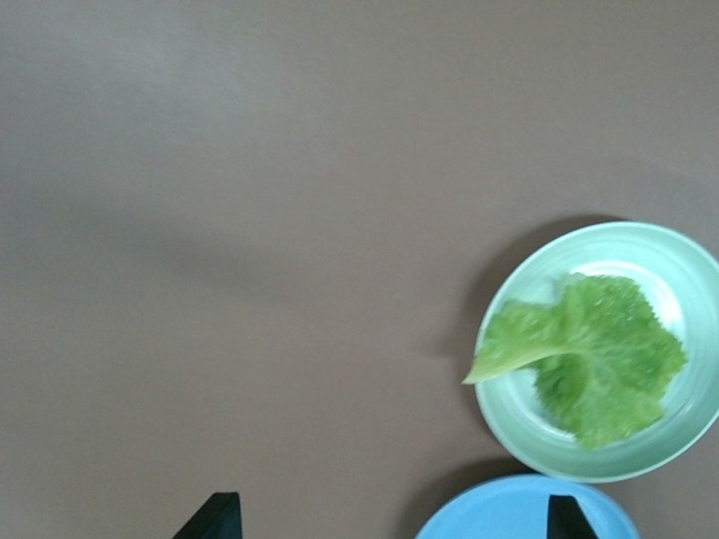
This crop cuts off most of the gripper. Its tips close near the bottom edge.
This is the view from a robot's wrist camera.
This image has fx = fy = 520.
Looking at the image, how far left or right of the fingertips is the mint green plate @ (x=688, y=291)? About 8 inches right, I think.
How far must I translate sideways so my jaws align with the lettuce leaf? About 5 inches right.
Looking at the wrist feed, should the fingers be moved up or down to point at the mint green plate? The gripper should go up.
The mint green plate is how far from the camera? It's about 15 inches away.
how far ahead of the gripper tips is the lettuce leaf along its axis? Around 9 inches to go.
